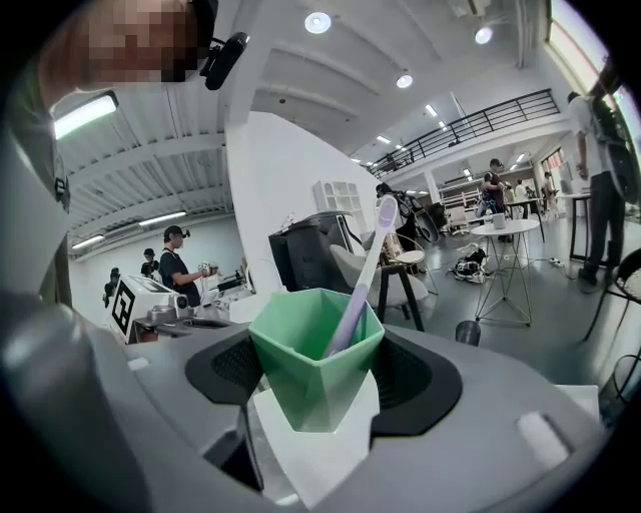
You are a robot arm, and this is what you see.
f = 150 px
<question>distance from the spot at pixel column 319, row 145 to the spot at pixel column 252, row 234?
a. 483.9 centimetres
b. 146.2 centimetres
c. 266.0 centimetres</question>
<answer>c</answer>
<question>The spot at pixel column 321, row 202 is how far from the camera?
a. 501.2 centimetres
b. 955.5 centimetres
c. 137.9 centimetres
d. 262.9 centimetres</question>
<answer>d</answer>
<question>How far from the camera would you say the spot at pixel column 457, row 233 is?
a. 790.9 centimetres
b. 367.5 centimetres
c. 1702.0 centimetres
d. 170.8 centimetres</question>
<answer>b</answer>
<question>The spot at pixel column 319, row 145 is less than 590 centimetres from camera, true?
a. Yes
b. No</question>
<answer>a</answer>
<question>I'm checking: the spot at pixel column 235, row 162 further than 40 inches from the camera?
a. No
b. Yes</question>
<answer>b</answer>
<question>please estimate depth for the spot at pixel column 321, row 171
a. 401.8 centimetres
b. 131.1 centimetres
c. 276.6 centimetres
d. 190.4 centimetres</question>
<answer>c</answer>
